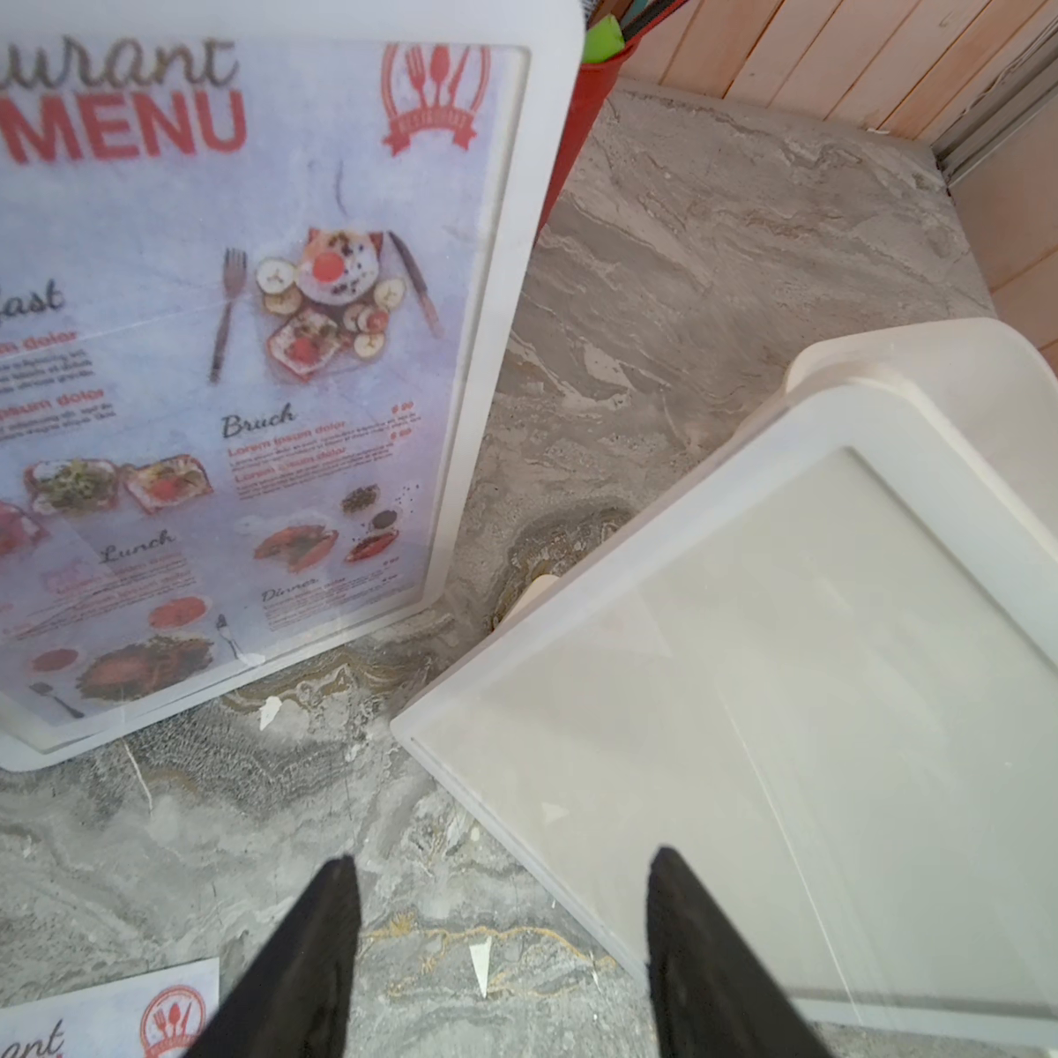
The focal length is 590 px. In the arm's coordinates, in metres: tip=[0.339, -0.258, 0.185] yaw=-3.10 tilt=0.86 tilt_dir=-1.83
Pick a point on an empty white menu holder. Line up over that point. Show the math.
Empty white menu holder: at (907, 731)
Where the gripper would land: (367, 809)
Error right in the picture ≈ 0.080 m
Error up in the picture ≈ 0.022 m
Picture right, in the arm's axes = (cos(yaw), sin(yaw)) = (cos(-3.10), sin(-3.10)) = (-0.999, -0.042)
Picture up, in the arm's axes = (-sin(yaw), cos(yaw)) = (0.042, -0.999)
Move = error right × picture right + error up × picture up = 0.080 × (-0.999, -0.042) + 0.022 × (0.042, -0.999) = (-0.079, -0.025) m
New position = tip + move = (0.339, -0.258) + (-0.079, -0.025) = (0.260, -0.283) m
Distance to move = √((-0.079)² + (-0.025)²) = 0.083 m
Lined up already (within 0.02 m)? 0.083 ≥ 0.02, so no
